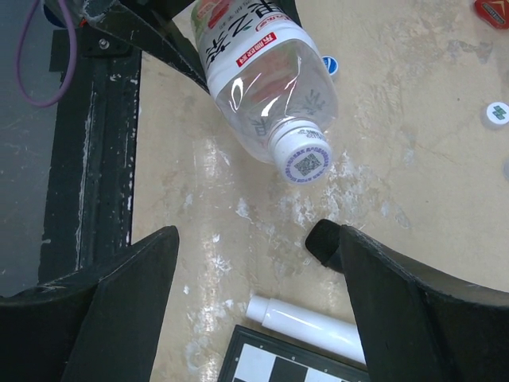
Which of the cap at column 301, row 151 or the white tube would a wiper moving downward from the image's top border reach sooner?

the cap

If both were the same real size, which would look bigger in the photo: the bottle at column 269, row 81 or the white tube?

the bottle

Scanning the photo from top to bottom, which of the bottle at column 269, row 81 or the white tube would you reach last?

the white tube

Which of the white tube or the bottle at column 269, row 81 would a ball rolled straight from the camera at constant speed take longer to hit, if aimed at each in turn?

the white tube

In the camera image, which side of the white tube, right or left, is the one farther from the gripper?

right

